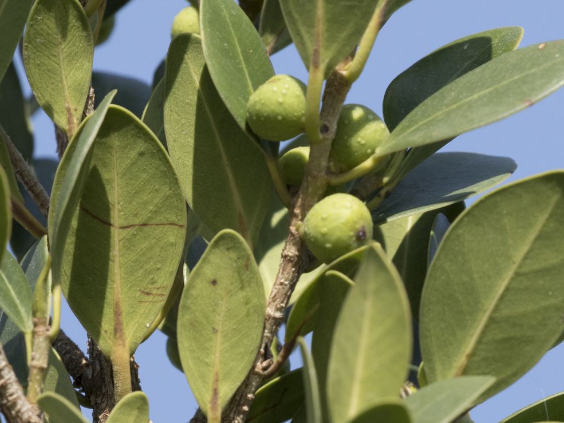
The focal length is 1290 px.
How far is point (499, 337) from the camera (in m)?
0.278
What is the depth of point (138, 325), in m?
0.312
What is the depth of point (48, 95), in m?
0.339
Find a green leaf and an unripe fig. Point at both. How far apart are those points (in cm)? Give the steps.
Green leaf: at (120, 233), depth ~ 30.6 cm
Unripe fig: at (336, 226), depth ~ 29.0 cm
Gap across the image ~ 5.1 cm
Depth gap = 30.6 - 29.0 = 1.6 cm
Straight-line distance = sqrt(gap across the image**2 + depth gap**2) = sqrt(5.1**2 + 1.6**2) = 5.3 cm
